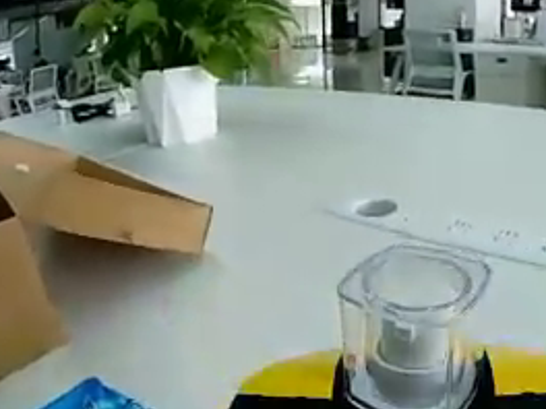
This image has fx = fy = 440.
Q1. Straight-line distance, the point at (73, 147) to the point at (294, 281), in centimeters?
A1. 69.7 centimeters

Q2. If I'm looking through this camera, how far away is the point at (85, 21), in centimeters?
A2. 68.6 centimeters

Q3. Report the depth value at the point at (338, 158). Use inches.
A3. 22.6 inches

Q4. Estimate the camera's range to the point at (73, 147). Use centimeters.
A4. 83.4 centimeters

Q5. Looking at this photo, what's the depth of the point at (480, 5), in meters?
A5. 4.716 meters

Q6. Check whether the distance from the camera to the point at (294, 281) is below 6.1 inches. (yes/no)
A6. no

